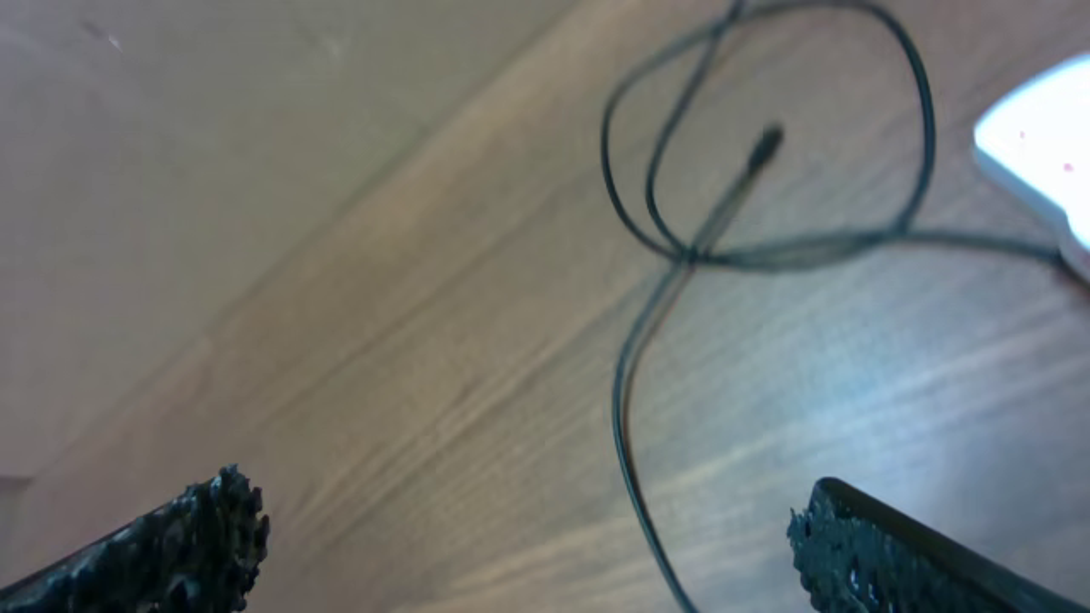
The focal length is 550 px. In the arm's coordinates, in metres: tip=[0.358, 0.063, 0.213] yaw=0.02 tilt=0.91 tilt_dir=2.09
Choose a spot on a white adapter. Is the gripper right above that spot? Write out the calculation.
White adapter: at (1031, 135)
Going straight down, the gripper lands at: (777, 501)
Offset right in the picture ≈ 0.127 m
Offset up in the picture ≈ 0.150 m
Picture right, in the arm's axes = (cos(yaw), sin(yaw)) = (cos(0.02), sin(0.02)) = (1.000, 0.020)
Picture up, in the arm's axes = (-sin(yaw), cos(yaw)) = (-0.020, 1.000)
Move = offset right · picture right + offset up · picture up = 0.127 · (1.000, 0.020) + 0.150 · (-0.020, 1.000) = (0.124, 0.153) m
Target = tip + move = (0.358, 0.063) + (0.124, 0.153) = (0.482, 0.216) m
Distance to move = √(0.124² + 0.153²) = 0.197 m
Lined up (within 0.02 m)? 0.197 ≥ 0.02, so no
